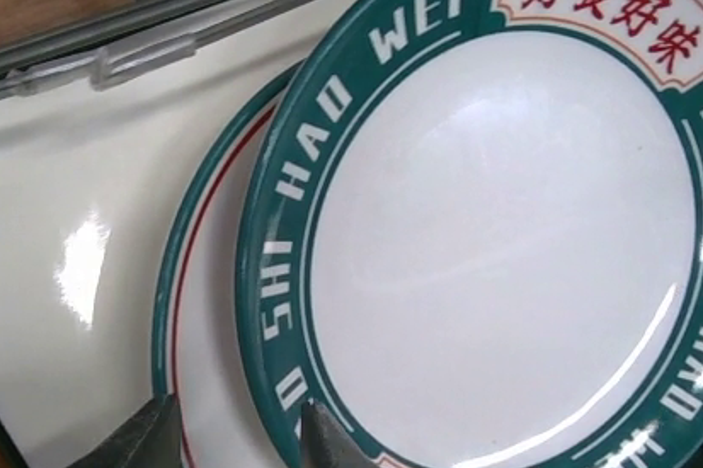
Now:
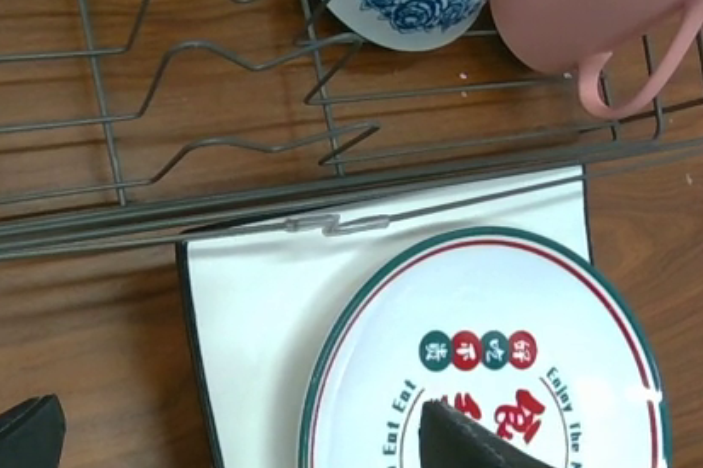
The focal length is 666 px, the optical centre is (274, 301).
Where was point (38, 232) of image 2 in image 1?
out of view
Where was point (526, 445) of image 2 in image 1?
[466, 320]
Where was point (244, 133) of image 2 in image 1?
out of view
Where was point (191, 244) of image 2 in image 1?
out of view
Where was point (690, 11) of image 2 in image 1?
out of view
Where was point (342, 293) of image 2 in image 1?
[162, 175]
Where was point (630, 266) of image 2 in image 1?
hidden
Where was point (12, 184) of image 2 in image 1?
out of view
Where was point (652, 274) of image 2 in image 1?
hidden
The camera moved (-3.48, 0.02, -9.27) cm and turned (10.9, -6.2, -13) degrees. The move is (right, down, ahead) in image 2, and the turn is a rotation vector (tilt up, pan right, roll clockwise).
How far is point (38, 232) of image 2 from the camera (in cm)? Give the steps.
Match in image 1: out of view, so can't triangulate
Depth ~ 29.7 cm
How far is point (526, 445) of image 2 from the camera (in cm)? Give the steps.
Match in image 1: (466, 320)
Lens distortion: small
With the camera's turn undone = (466, 320) rotated by (-10.9, 6.2, 13) degrees = (529, 506)
Disparity in y = 506 - 445 = 61 px
Pixels from centre = 506 - 301 = 205 px
Depth = (focal length * move down - pixels from centre * move ahead) / disparity = (666 * 0.02 - 205 * (-9.27)) / 61 = (13.32 - (-1900.35)) / 61 = 1913.67 / 61 = 31.4 cm
